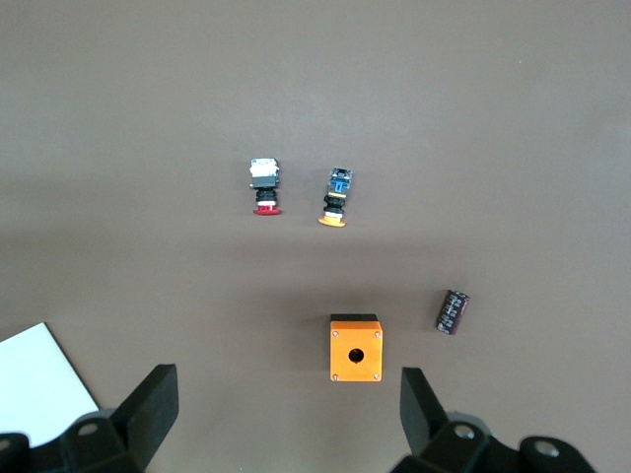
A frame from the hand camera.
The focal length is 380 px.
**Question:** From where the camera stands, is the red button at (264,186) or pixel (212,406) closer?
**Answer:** red button at (264,186)

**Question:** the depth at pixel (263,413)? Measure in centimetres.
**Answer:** 62.1

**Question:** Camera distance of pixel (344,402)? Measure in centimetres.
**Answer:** 61.6

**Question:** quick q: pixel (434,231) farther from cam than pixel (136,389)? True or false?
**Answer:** true

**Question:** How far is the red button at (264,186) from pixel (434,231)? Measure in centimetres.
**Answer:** 25.6

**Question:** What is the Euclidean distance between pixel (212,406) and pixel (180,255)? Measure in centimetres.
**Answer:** 25.5

